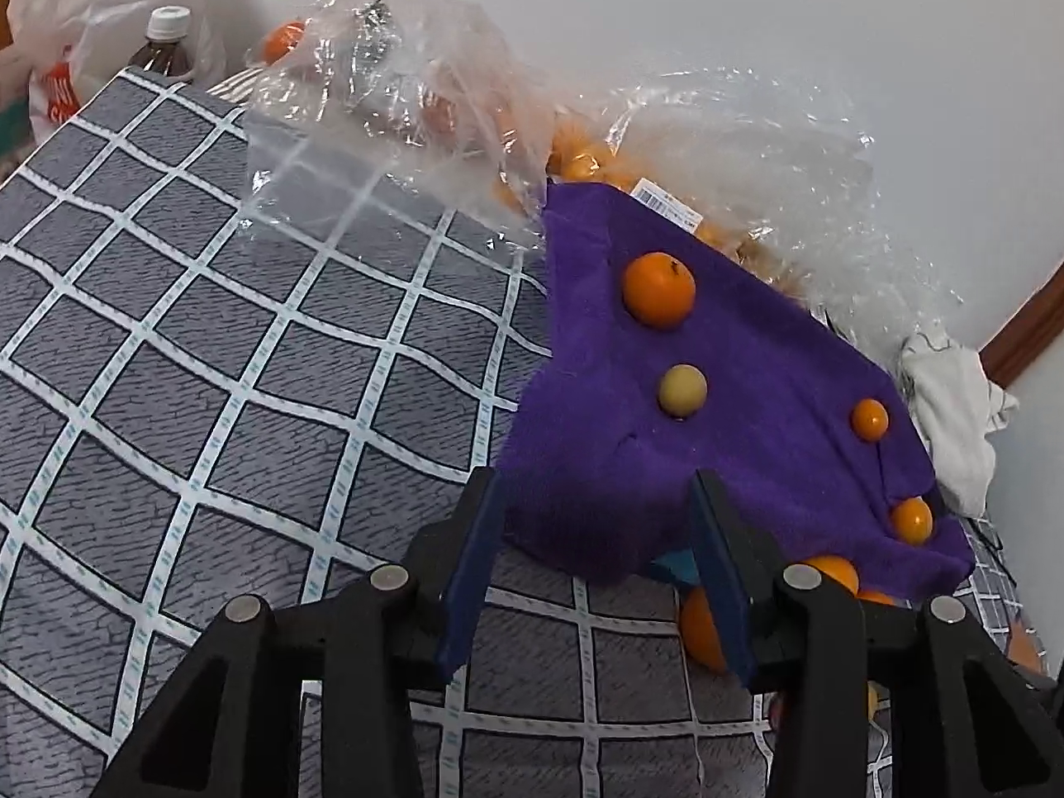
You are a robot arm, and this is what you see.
- When the purple towel at pixel (596, 465) is moved to the orange at pixel (655, 282), is the motion up or down in the image?
- Up
- is the orange at pixel (655, 282) less than 3 in across
- Yes
- i need to know: does the small yellow-green fruit at pixel (683, 391) go farther from the camera or closer to the camera when it's moved to the purple towel at pixel (596, 465)?
- Closer
- What camera-frame translation would place the orange at pixel (655, 282) exactly where the small yellow-green fruit at pixel (683, 391) is (left/right, up/down, forward/back)?
- 0.4 in right, 2.2 in down, 1.4 in back
